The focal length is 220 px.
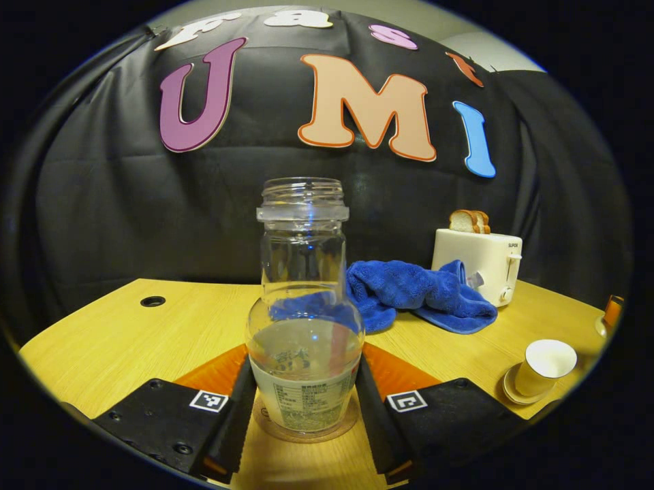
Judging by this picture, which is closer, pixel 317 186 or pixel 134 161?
pixel 317 186

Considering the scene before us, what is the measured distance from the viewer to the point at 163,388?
0.053m

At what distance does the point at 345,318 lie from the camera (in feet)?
0.315

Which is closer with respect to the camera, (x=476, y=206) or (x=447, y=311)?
(x=447, y=311)

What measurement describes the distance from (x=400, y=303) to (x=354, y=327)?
0.779 ft

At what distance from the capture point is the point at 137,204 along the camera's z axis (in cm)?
35.1

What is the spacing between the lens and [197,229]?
40.1 centimetres

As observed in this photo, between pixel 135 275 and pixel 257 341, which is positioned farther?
pixel 135 275

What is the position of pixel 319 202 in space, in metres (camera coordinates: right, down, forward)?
(-0.003, -0.019, 0.085)

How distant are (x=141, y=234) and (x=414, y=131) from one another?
70.0 centimetres

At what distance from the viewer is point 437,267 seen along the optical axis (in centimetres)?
47.7

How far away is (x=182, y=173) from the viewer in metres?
0.361

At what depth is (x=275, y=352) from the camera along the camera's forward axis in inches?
3.31

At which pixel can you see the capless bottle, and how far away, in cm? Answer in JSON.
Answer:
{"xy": [304, 320], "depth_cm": 8.9}

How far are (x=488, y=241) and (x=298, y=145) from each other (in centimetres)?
41.2

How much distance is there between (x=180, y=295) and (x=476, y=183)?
809 mm

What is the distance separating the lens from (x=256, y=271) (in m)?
0.458

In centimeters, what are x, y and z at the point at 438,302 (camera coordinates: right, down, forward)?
(17.1, 9.7, 29.1)
